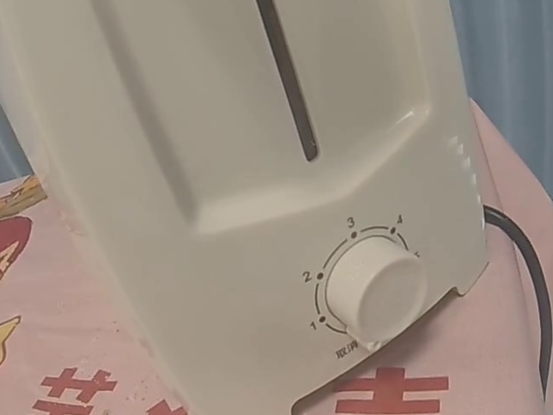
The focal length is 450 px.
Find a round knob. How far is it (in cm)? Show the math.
Position in the image: (377, 280)
Opposite edges: (341, 322), (411, 253)
Size in pixels = √((411 − 341)² + (322 − 253)²) = 98 px
Physical size ≈ 2.7 cm
Distance from the camera = focal length × physical size ÷ size in pixels = 450 × 2.7 ÷ 98 = 12.4 cm
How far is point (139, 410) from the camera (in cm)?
16.2
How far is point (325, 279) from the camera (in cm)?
12.4
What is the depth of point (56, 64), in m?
0.075
